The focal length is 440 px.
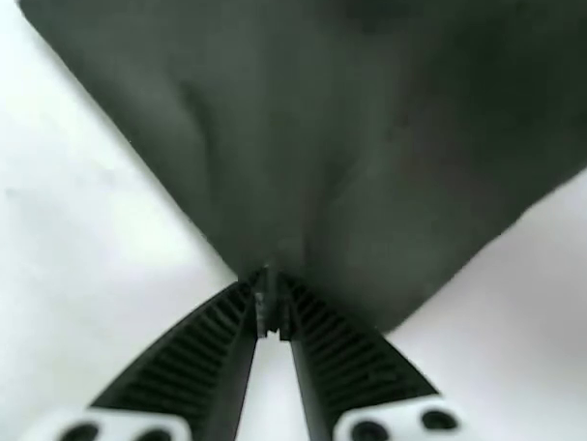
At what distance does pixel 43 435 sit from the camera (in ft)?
0.236

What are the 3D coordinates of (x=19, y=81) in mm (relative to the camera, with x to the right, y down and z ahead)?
(-102, -52, 165)

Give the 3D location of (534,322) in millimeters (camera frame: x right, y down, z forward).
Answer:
(78, 33, 141)

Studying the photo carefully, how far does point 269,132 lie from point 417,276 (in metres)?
0.070

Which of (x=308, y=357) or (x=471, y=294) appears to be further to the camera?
(x=471, y=294)

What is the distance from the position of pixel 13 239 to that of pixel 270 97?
0.370 ft

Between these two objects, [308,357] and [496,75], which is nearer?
[308,357]

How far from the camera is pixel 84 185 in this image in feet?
0.535

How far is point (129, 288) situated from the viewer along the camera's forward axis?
0.163 m

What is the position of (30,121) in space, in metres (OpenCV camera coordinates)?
(-0.098, -0.037, 0.165)

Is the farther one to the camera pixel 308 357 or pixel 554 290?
pixel 554 290

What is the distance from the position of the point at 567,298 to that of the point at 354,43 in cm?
10.7

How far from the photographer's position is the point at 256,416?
6.27 inches

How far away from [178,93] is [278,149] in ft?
0.136

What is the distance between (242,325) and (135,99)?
3.85 inches

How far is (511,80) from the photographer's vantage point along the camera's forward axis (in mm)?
140

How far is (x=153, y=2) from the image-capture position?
0.507ft

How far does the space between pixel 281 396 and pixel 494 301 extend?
8.0 centimetres

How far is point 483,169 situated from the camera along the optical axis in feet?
0.465

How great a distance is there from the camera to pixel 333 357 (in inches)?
3.65

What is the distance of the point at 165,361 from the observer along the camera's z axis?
0.092 m
